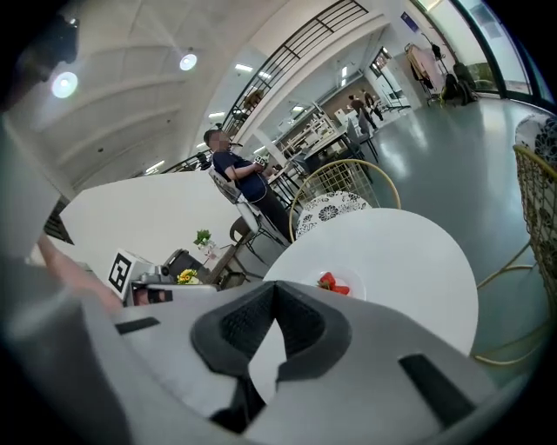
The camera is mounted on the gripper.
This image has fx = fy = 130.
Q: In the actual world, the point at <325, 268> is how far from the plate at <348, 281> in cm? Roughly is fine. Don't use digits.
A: Seven centimetres.
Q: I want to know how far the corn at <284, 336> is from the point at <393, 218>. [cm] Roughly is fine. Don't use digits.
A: Not in frame.
